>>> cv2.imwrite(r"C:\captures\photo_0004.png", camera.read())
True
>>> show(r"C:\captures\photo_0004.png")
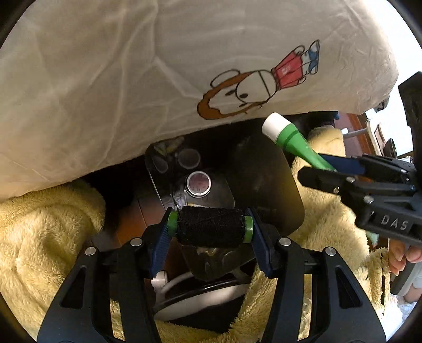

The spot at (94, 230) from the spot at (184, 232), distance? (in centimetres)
24.2
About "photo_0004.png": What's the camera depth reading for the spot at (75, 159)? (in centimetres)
9.4
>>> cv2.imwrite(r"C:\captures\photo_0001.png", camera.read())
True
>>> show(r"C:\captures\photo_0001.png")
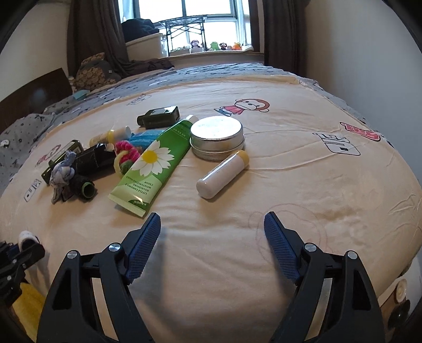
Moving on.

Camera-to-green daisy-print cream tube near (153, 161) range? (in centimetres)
17.2
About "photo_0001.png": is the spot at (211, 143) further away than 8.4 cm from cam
yes
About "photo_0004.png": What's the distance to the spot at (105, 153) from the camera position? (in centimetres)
11.6
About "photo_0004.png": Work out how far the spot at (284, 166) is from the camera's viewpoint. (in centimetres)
21.4
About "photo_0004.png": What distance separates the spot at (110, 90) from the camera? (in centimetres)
6.2
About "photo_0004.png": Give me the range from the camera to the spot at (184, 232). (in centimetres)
9.1
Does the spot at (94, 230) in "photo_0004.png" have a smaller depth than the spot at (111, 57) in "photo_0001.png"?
yes
